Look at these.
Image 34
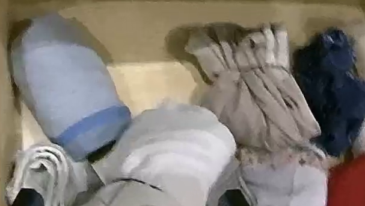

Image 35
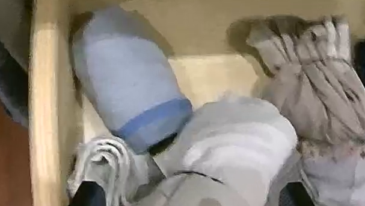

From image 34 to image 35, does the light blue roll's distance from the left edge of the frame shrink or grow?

grow

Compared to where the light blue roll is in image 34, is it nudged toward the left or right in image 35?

right

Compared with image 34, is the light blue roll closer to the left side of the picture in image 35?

no

